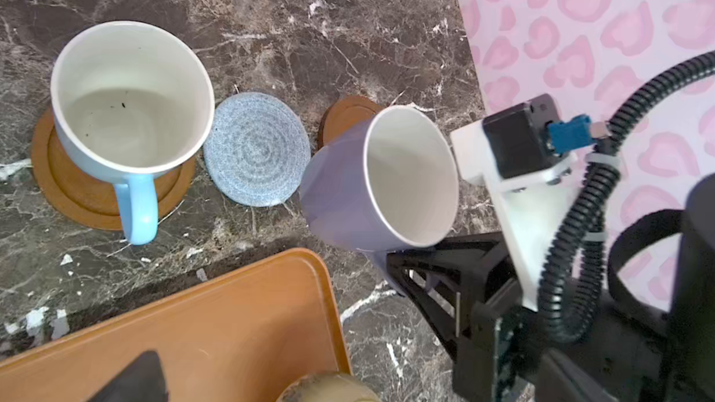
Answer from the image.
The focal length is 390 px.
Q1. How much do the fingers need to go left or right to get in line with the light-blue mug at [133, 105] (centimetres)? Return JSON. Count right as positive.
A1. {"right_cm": -16.8}

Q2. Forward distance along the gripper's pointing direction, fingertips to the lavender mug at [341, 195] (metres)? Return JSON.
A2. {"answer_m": 0.150}

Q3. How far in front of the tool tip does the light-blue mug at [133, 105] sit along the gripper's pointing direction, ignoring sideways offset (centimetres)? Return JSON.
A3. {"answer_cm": 22.6}

